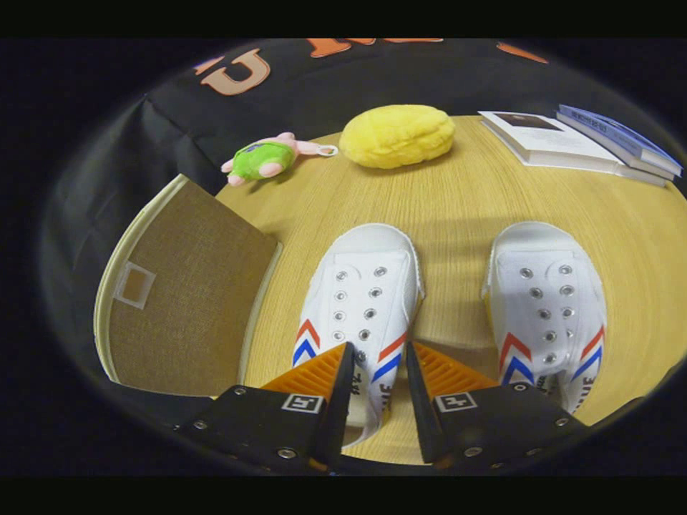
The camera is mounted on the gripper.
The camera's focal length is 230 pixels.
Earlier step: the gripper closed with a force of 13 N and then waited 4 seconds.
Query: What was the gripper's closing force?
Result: 13 N
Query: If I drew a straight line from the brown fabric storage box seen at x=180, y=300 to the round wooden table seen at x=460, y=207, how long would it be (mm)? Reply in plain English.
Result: They're about 291 mm apart.
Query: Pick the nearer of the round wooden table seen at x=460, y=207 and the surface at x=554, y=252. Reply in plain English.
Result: The surface at x=554, y=252, I think.
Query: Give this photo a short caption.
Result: Gripper above white shoes on a wooden table
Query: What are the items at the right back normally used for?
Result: Books are normally used for reading.
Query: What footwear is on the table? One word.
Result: Sneakers
